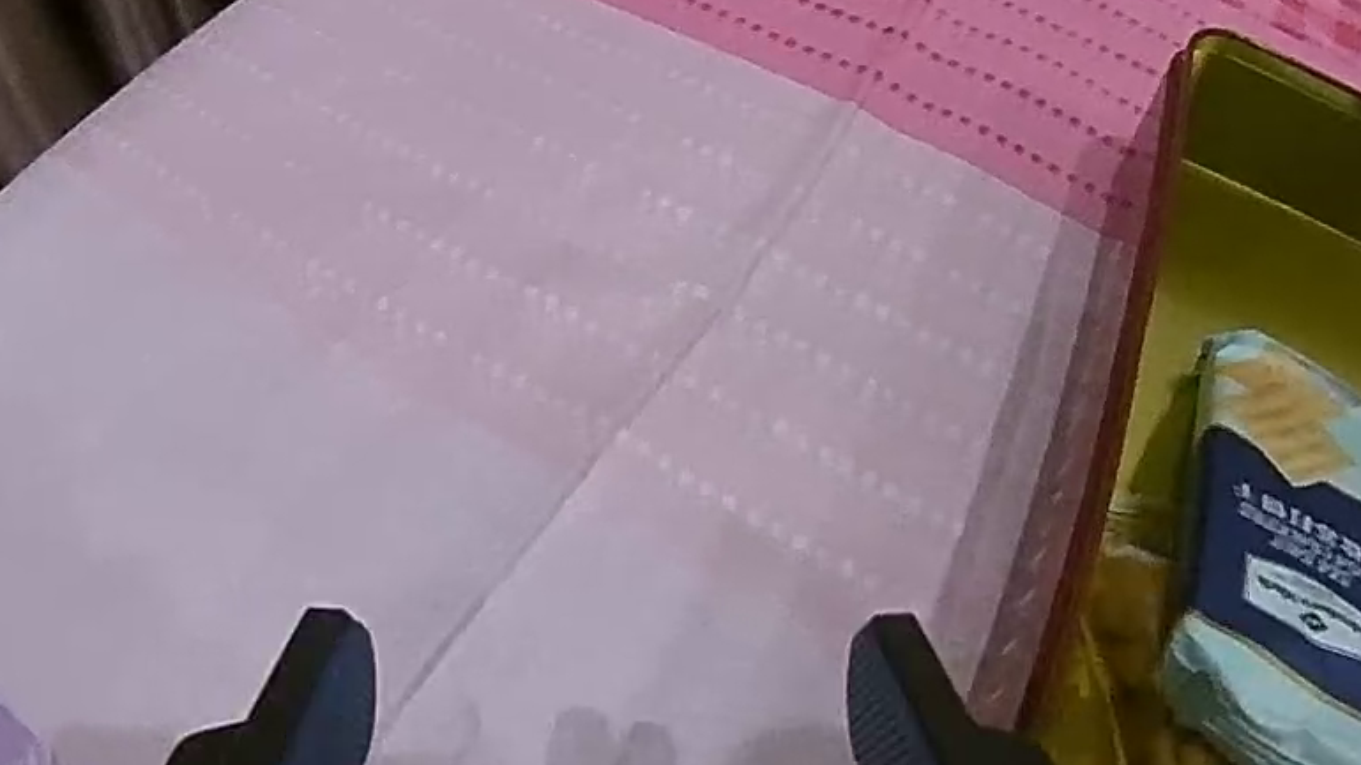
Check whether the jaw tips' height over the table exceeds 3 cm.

yep

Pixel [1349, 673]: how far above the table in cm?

5.0 cm

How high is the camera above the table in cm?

20.3 cm

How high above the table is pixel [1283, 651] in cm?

5.1 cm

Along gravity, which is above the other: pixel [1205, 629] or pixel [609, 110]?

pixel [1205, 629]

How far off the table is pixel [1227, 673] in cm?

5.1 cm

